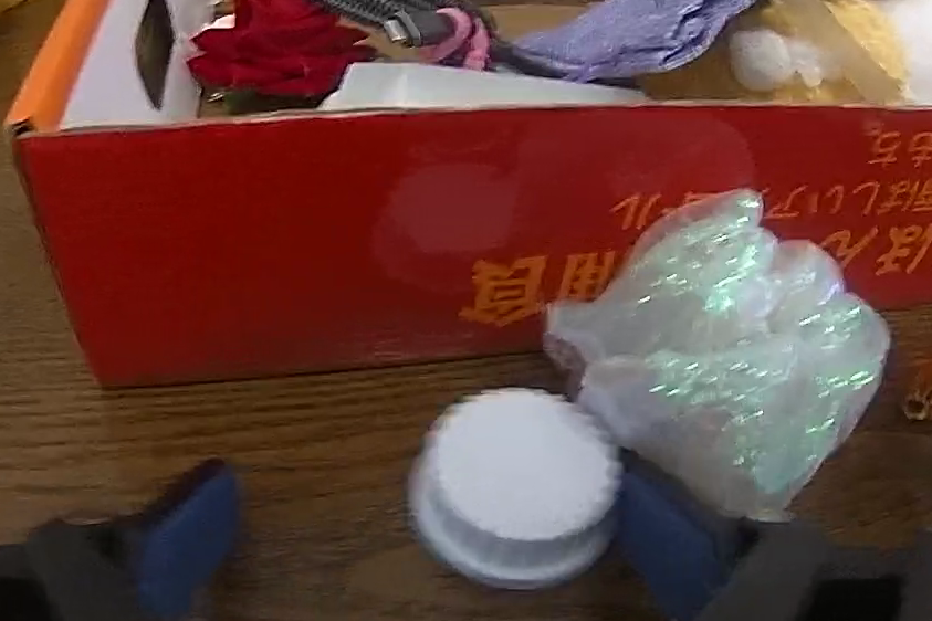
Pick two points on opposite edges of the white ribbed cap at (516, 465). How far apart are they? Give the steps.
True span ≈ 3.9 cm
Edge pixels: (498, 586), (529, 389)
Span in the image = √((529 − 498)² + (586 − 389)²) = 199 px
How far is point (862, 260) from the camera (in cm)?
19.6
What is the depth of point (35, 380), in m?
0.19
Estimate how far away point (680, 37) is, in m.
0.19
